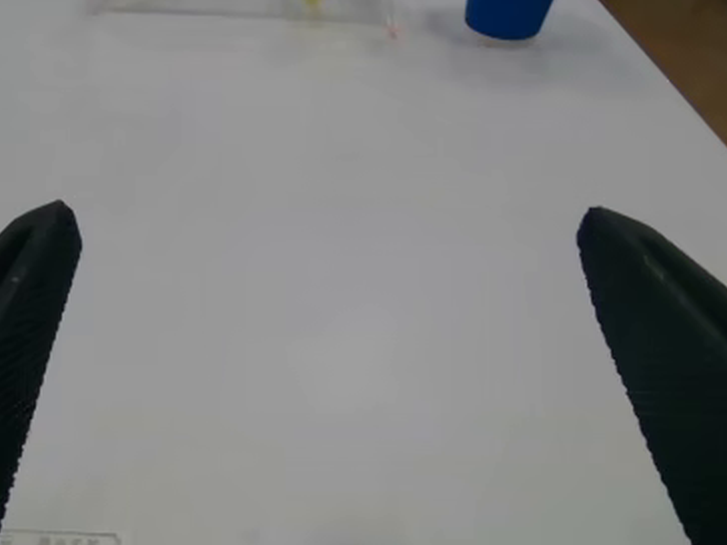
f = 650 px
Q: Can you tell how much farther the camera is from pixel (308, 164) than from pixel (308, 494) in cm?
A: 14.0 cm
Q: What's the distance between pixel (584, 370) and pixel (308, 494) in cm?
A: 13.3 cm
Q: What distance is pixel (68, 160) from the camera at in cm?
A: 34.8 cm
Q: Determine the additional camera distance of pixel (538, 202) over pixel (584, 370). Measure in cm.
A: 8.1 cm
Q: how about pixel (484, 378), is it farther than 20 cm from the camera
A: yes
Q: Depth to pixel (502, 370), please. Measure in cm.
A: 28.5 cm
